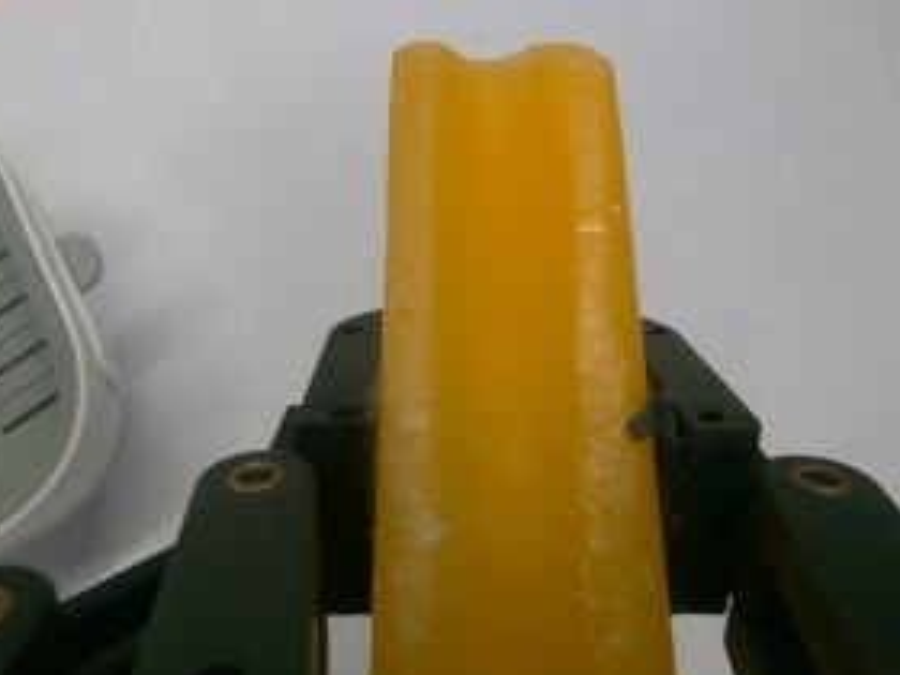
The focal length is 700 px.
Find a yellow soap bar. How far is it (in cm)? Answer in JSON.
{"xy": [522, 618], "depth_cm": 7.4}
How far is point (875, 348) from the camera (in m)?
0.251
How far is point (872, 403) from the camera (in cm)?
24.4
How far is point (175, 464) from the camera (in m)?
0.225
